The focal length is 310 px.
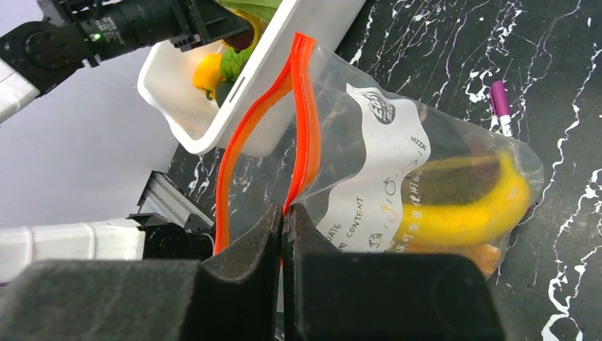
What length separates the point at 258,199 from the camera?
20.65 inches

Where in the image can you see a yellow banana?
[468, 214]

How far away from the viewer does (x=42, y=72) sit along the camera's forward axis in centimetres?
31.4

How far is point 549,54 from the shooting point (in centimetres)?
32.3

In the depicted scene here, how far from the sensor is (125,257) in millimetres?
417

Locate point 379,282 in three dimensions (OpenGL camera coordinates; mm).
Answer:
(8, -11, -32)

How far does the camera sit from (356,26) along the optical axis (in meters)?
0.487

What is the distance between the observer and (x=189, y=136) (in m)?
0.439

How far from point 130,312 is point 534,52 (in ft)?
1.411

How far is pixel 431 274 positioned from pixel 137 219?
0.503 metres

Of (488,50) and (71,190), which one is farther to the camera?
(71,190)

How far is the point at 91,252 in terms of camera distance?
0.389m

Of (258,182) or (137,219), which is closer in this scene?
(137,219)

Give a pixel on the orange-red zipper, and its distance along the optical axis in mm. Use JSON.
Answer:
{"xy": [305, 106], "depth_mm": 151}

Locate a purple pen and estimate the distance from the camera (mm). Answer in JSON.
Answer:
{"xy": [498, 99], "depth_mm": 332}

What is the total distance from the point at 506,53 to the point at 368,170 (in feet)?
0.968

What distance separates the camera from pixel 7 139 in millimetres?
546

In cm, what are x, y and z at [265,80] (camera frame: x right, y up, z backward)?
(-4.7, 12.4, -41.0)

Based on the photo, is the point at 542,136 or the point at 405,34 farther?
the point at 405,34

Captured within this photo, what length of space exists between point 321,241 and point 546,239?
0.299m
